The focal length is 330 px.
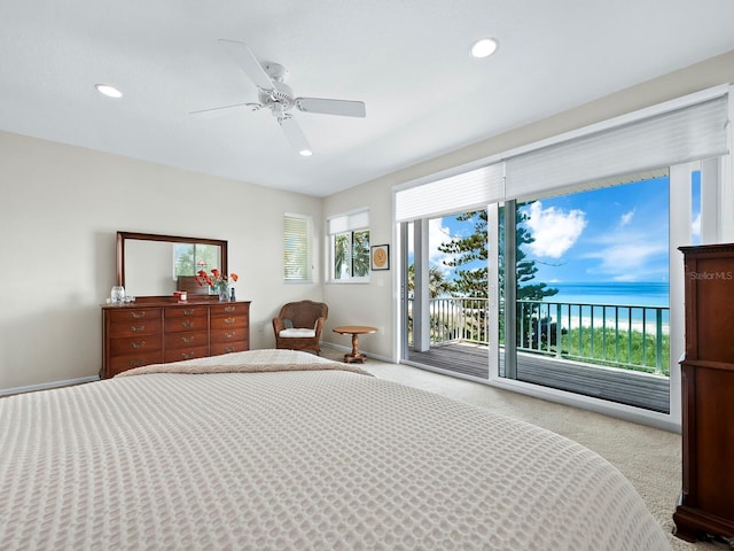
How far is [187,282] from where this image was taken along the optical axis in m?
4.38

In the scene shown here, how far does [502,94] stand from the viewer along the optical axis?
8.75ft

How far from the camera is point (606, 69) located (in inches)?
93.3

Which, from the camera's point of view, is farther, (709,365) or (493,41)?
(493,41)

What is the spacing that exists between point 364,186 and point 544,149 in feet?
8.62

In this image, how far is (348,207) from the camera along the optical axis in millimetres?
5359

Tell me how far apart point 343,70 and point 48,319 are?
3.91 meters

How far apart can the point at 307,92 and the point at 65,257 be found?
3.23 metres

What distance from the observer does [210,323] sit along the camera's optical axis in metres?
4.12

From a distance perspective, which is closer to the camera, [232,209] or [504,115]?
[504,115]

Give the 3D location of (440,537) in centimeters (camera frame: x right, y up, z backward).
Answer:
(12, -43, -55)

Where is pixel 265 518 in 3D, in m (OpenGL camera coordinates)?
(-0.17, -0.42, -0.57)

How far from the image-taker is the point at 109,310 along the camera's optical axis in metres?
3.45

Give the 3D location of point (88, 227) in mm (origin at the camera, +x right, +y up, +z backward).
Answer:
(-3133, 536, -3766)

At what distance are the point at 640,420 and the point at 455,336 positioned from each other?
361cm

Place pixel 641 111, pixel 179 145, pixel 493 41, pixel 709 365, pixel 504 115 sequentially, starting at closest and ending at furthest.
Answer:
pixel 709 365
pixel 493 41
pixel 641 111
pixel 504 115
pixel 179 145

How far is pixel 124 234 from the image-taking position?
393 cm

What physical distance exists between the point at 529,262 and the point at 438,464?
332 centimetres

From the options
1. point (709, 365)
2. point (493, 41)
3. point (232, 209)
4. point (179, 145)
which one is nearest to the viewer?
point (709, 365)

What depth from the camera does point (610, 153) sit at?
2688mm

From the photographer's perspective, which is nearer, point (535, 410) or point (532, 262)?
point (535, 410)

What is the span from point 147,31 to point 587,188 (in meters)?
3.99

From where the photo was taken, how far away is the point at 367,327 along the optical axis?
4633 millimetres
